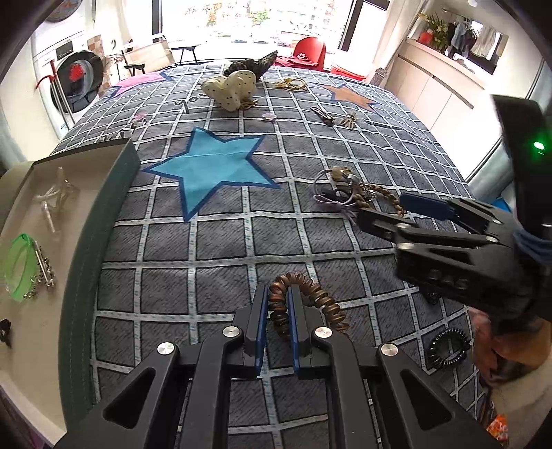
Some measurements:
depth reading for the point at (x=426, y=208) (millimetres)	163
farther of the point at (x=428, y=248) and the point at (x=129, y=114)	point at (x=129, y=114)
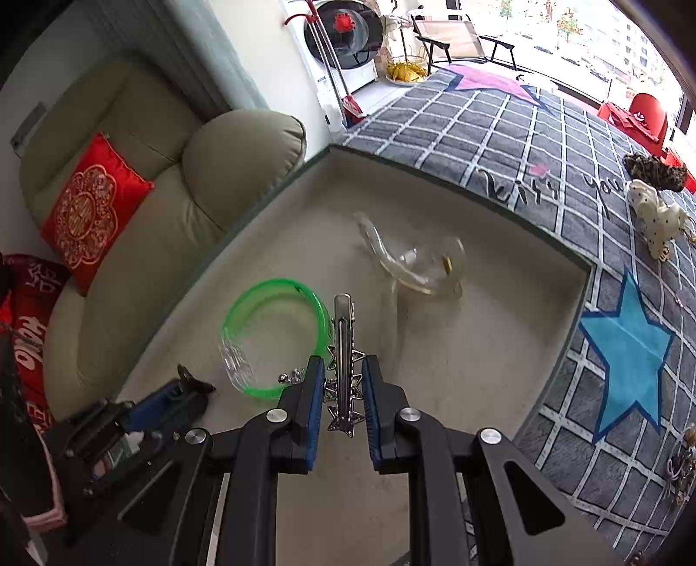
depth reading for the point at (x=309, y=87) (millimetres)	852
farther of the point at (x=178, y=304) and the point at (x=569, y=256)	point at (x=178, y=304)
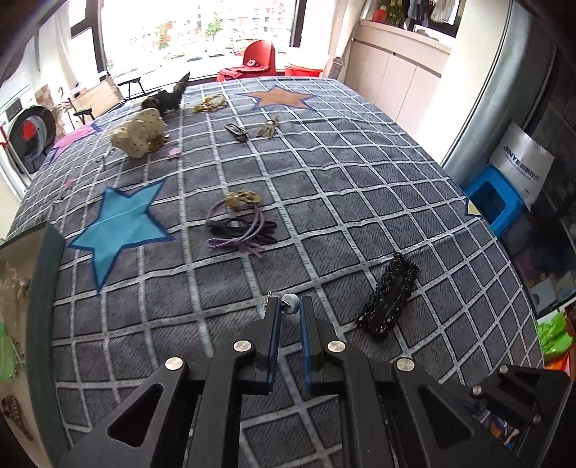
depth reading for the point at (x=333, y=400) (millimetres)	116
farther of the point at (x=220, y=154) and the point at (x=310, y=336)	point at (x=220, y=154)
